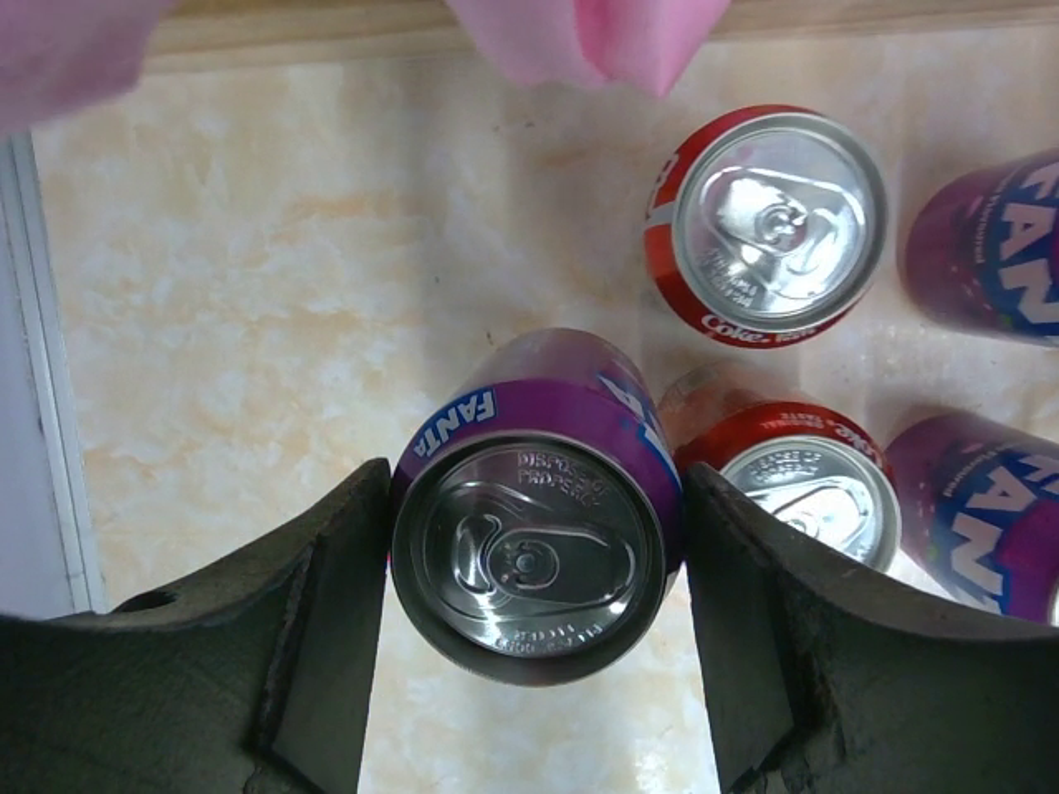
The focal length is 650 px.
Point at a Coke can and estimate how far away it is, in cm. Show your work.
Position in the image: (766, 207)
Edge pixels: (723, 341), (807, 111)
Span in pixels = sqrt((807 - 723)^2 + (341 - 111)^2) = 245 px
True span ≈ 6.0 cm
Distance = focal length * true span / span in pixels = 650 * 6.0 / 245 = 15.9 cm
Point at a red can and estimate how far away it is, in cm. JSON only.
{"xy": [788, 450], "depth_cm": 17.2}
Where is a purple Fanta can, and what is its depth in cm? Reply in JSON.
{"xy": [977, 480], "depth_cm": 21.1}
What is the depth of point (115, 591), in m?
0.335
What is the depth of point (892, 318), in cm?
27.0
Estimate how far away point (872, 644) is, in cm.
6.1
